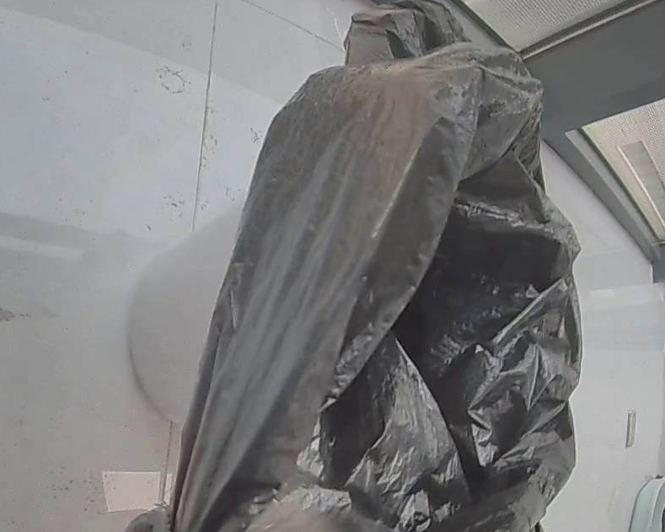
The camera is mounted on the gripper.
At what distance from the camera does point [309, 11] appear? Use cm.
about 53.0 cm

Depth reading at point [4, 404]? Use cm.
about 23.6 cm

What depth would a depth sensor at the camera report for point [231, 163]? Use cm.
about 40.3 cm

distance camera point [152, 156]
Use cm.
about 34.7 cm

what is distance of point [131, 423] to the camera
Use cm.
about 30.2 cm

